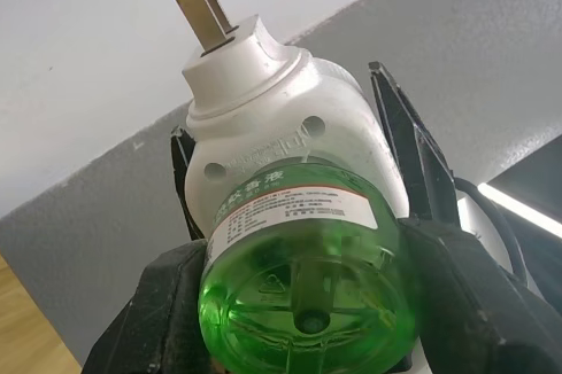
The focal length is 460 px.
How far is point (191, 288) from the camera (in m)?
0.085
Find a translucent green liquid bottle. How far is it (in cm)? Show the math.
Location: (305, 312)
Edge pixels: (201, 292), (406, 265)
Span in pixels = √((406 − 201)² + (292 − 265)²) = 207 px
Real span ≈ 3.7 cm
Distance from the camera = focal length × real span / span in pixels = 460 × 3.7 / 207 = 8.2 cm
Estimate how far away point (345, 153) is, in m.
0.104
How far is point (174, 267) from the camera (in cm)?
8.5
